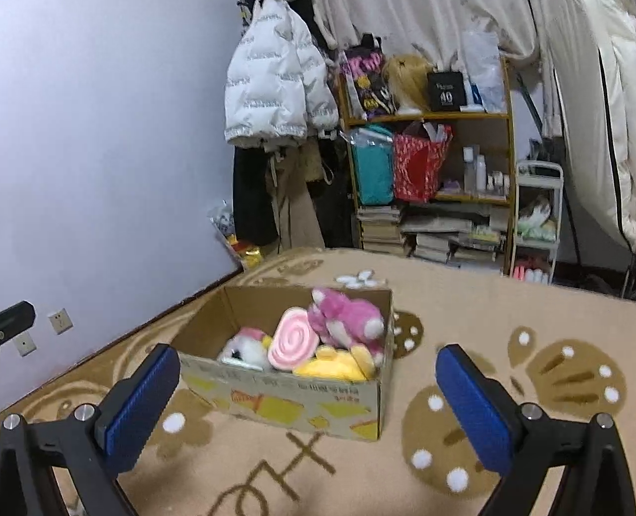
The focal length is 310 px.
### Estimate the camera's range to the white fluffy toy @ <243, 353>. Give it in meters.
0.366 m

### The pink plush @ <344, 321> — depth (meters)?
0.306 m

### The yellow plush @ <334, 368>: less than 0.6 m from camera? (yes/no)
yes

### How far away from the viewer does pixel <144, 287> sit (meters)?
1.221 m

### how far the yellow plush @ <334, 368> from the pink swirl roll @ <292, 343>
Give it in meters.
0.099 m

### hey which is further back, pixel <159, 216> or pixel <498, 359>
pixel <159, 216>

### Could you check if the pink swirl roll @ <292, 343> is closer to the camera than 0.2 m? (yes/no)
no

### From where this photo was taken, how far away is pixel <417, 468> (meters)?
0.248 m

